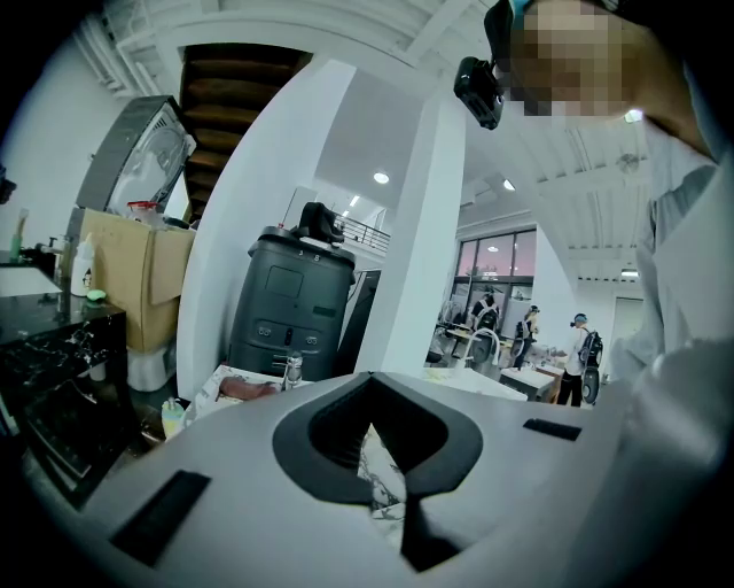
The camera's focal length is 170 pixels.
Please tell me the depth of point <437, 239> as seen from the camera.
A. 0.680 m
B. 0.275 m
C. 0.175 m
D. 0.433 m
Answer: A
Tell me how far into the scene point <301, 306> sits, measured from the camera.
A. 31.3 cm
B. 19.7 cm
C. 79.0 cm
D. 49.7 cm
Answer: C
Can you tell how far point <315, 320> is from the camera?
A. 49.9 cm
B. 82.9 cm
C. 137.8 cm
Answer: B
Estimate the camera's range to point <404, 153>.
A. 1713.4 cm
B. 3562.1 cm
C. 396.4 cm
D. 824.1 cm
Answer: C
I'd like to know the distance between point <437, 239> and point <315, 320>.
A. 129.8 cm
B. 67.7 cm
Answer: B
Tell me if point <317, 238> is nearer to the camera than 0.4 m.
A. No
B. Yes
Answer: A
